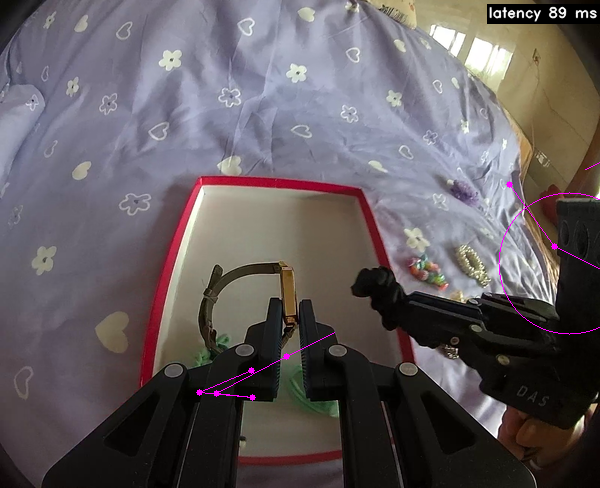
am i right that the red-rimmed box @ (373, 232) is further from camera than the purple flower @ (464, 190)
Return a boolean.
False
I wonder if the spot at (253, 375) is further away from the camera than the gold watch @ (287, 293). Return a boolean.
False
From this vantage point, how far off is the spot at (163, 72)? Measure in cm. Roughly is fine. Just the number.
27
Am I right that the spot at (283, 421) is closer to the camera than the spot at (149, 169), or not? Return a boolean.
True
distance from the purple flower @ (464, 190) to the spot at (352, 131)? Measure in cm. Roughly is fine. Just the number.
28
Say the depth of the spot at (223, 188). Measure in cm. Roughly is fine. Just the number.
28
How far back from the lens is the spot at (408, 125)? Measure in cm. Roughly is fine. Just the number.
46
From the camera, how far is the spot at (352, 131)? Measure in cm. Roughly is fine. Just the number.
41
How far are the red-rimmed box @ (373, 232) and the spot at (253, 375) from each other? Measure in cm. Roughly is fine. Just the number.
22
